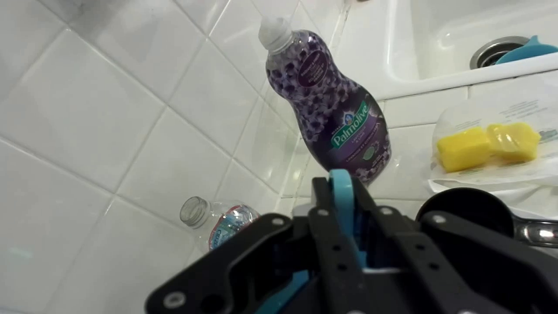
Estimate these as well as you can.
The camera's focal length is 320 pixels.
the purple plastic bottle width (real) ... 2.8 in.
closer: the handle near x=535, y=231 or the purple plastic bottle ... The handle.
